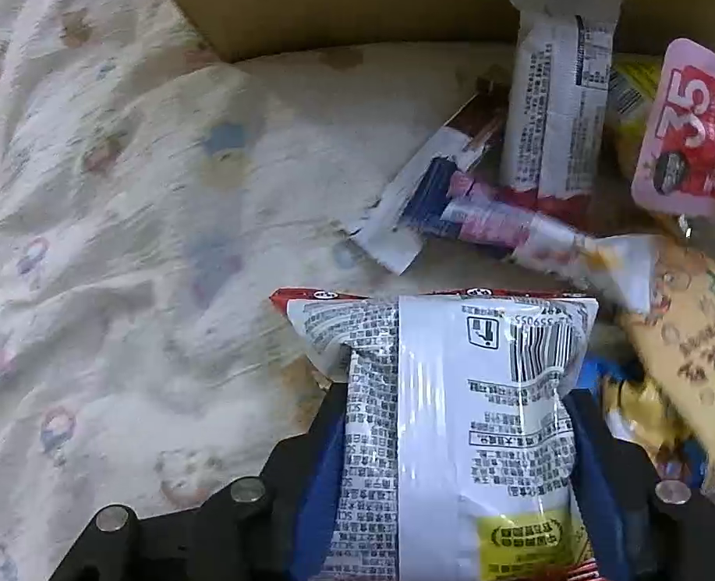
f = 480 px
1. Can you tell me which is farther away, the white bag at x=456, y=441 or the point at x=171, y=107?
the point at x=171, y=107
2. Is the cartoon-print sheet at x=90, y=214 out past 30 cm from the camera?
no
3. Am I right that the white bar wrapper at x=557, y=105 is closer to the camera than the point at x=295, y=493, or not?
no
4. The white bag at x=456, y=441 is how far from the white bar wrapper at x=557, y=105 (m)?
0.119 m
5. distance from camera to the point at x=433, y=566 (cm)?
8.8 cm
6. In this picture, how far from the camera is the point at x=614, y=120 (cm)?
15.7 cm
